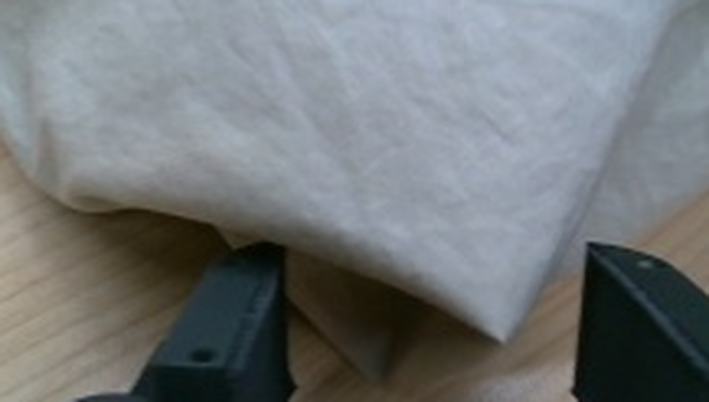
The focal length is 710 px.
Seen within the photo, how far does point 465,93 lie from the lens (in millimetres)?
87

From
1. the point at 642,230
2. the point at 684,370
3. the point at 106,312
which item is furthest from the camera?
the point at 642,230

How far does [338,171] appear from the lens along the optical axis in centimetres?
8.6

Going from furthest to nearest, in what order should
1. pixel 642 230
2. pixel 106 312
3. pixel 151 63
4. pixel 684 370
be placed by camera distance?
1. pixel 642 230
2. pixel 106 312
3. pixel 151 63
4. pixel 684 370

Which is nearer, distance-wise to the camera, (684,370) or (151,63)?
(684,370)

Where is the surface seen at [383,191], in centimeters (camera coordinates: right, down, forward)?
(0.4, -0.1, 8.6)

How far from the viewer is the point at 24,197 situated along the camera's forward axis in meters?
0.136

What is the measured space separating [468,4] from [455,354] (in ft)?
0.207

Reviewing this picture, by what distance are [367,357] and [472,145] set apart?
4.9cm

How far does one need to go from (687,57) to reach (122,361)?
123mm

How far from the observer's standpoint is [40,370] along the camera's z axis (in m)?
0.114

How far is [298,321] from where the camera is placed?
0.368 feet

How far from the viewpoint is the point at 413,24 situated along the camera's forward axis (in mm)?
88

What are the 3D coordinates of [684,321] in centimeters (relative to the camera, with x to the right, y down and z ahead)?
(3.6, 1.3, 7.5)

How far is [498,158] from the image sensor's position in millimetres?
87

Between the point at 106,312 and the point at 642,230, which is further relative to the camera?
the point at 642,230

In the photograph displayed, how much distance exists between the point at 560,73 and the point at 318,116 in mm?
31

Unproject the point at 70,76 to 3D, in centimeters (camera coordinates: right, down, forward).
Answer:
(-3.9, -1.7, 9.9)

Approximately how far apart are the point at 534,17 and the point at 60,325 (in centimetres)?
9.0

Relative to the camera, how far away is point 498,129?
0.287ft

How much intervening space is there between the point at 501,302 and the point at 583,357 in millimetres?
19

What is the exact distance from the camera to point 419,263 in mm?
85

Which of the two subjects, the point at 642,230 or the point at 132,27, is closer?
the point at 132,27
